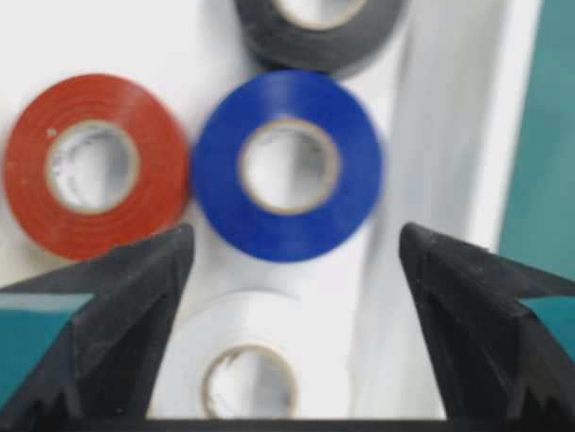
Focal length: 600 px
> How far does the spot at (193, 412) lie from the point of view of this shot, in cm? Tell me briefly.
The distance between the lens and the spot at (193, 412) is 23.4 centimetres.
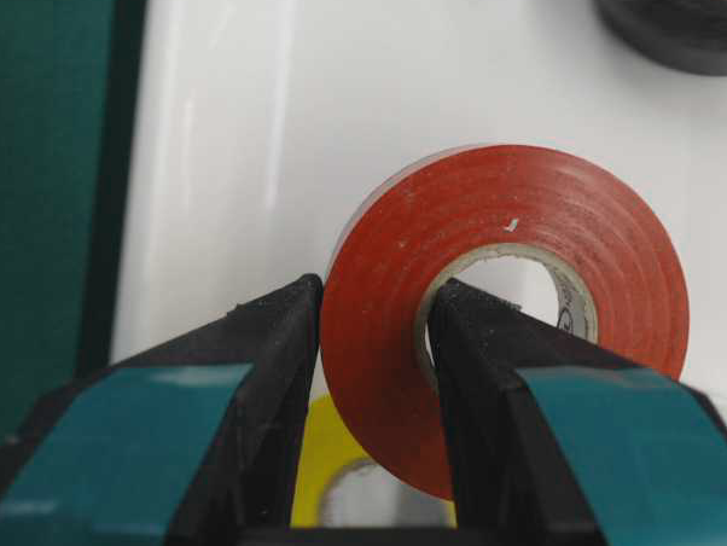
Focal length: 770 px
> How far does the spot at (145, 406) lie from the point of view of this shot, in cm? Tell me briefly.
The distance between the lens and the spot at (145, 406) is 8.3 centimetres.
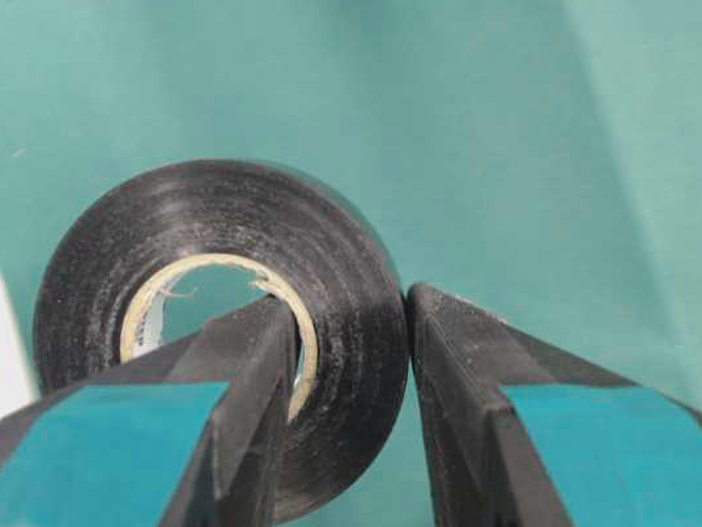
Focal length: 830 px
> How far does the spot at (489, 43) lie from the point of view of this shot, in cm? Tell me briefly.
The distance between the lens and the spot at (489, 43) is 22.5 centimetres.
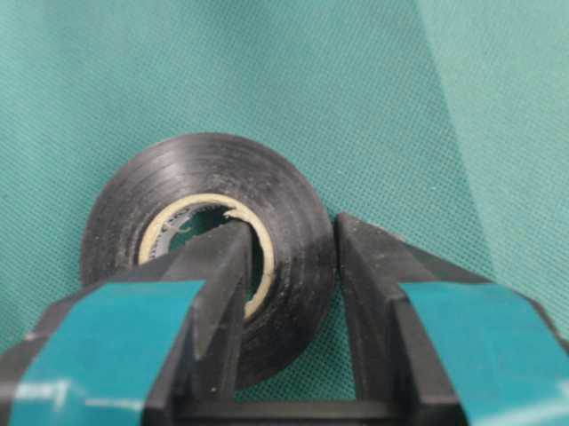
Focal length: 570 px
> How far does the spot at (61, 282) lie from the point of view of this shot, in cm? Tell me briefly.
The distance between the lens and the spot at (61, 282) is 16.9 centimetres.
